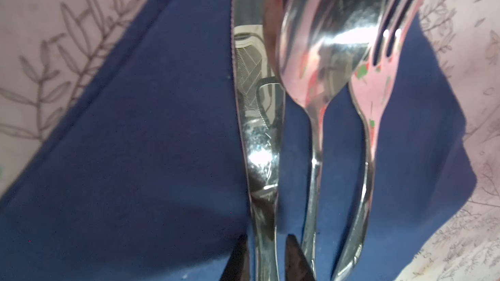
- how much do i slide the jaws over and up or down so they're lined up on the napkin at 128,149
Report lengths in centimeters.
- left 3.9 cm / up 5.1 cm
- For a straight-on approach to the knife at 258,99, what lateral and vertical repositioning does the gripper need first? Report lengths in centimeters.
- left 0.2 cm / up 6.0 cm
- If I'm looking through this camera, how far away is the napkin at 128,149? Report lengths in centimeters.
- 6.4 cm
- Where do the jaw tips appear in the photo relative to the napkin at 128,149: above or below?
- below
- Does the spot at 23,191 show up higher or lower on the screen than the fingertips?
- higher
